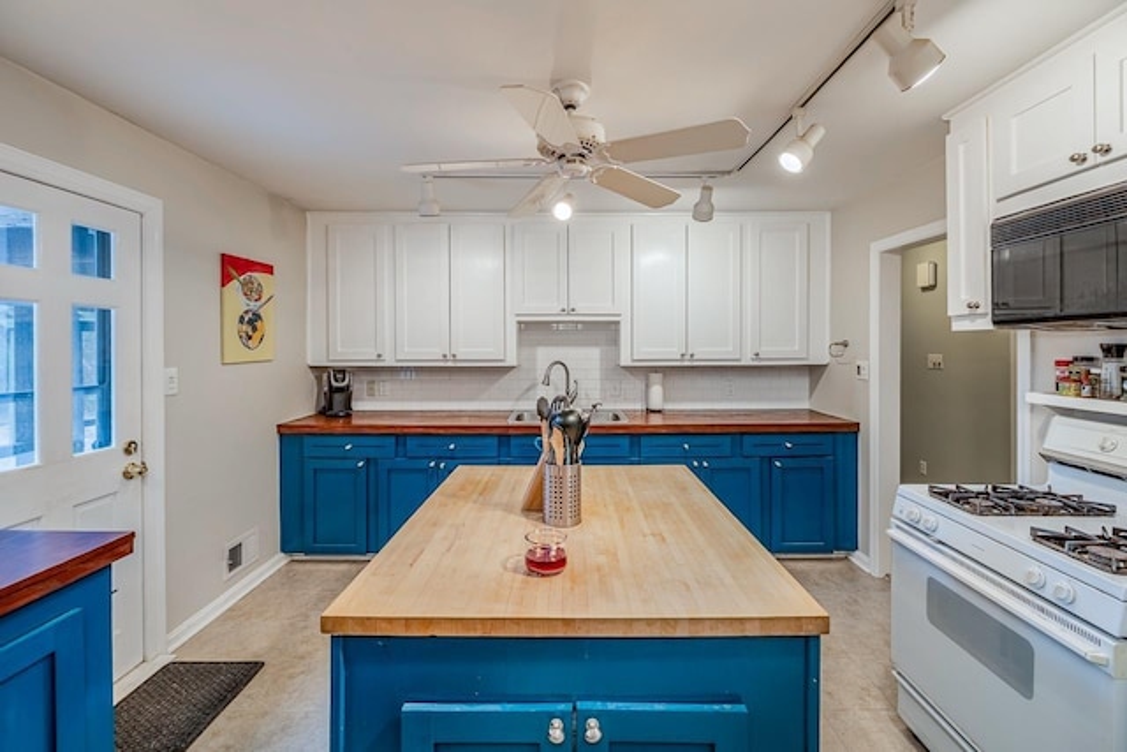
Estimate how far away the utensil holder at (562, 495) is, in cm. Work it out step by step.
Endpoints: (562, 464), (562, 527)
Physical span ≈ 18.7 cm
Span in the image = 527 − 464 = 63 px
Focal length ≈ 570 px
Depth = focal length × physical span ÷ span in the image = 570 × 18.7 ÷ 63 = 169.2 cm
